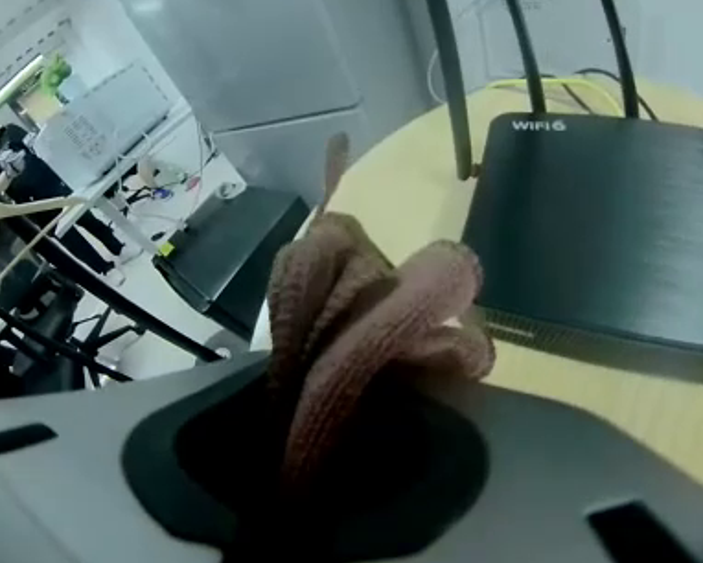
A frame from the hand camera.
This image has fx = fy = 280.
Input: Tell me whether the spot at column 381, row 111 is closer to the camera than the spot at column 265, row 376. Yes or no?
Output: no
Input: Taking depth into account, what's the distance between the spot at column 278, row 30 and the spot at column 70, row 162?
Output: 81.2 centimeters
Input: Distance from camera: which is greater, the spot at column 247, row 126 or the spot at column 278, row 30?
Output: the spot at column 247, row 126
